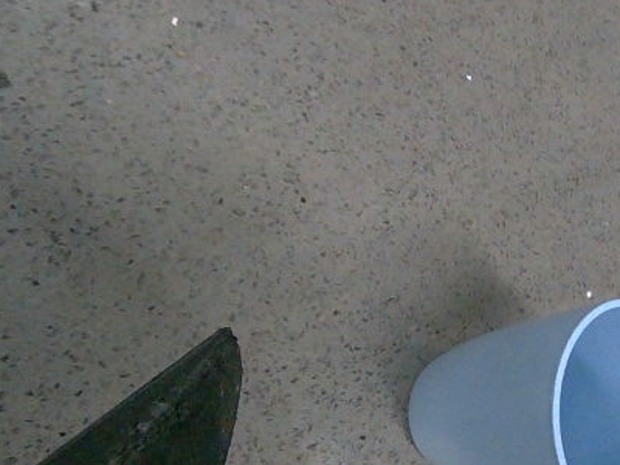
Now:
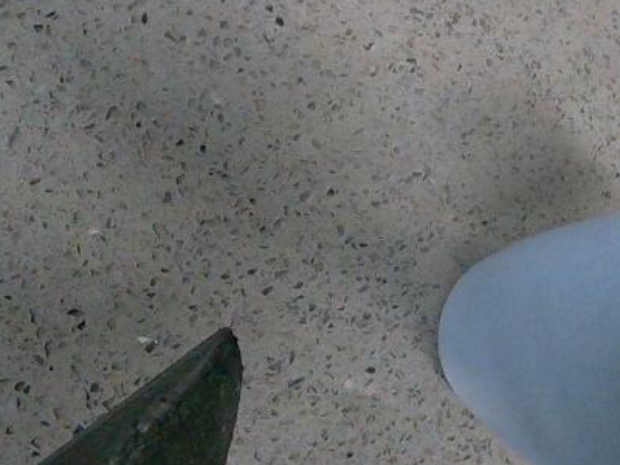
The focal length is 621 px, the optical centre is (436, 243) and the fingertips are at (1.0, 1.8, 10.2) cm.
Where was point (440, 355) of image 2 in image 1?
[410, 426]
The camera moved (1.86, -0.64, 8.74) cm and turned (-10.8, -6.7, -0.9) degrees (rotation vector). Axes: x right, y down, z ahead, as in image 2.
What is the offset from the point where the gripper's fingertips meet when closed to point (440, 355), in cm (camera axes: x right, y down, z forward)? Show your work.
In image 1: (410, 426)
Lens distortion: small
With the camera's turn undone = (410, 426) rotated by (10.8, 6.7, 0.9) degrees = (481, 304)
Parallax in y = 304 - 355 = -51 px
Pixels from centre = 304 - 243 = 61 px
Depth = (focal length × move down - pixels from centre × move ahead) / parallax = (621 × (-0.64) - 61 × 8.74) / (-51) = (-397.44 - 533.14) / (-51) = -930.58 / (-51) = 18.2 cm
Right of the camera = (x - centre x) × depth / focal length = (440 - 436) × 18.2 / 621 = 0.1 cm
Down from the camera = (y - centre y) × depth / focal length = (355 - 243) × 18.2 / 621 = 3.3 cm
Offset = (right, down, depth) - fingertips = (0.1, 3.3, 18.2) - (1.0, 1.8, 10.2) = (-0.9, 1.5, 8.0) cm
Between the fingers? no
